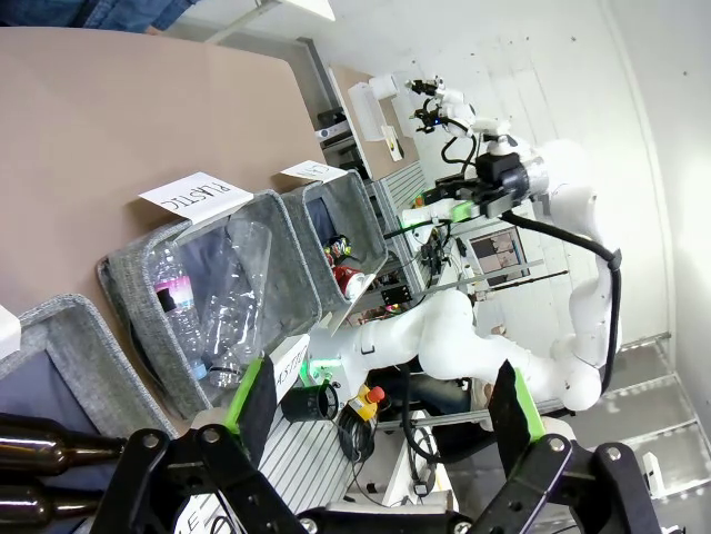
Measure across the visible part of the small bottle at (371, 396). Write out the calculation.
Physical span ≈ 9.2 cm
Edges: (357, 413), (379, 387)
Span in the image = sqrt((379 - 357)^2 + (413 - 387)^2) = 34 px
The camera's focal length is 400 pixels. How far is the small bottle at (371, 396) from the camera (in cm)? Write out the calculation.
Depth = focal length * physical span / span in the image = 400 * 9.2 / 34 = 108.2 cm
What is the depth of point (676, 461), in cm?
201.0
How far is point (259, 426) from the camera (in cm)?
12.4
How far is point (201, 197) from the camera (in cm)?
47.8
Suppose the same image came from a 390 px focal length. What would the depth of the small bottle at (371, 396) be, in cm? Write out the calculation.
Depth = focal length * physical span / span in the image = 390 * 9.2 / 34 = 105.5 cm
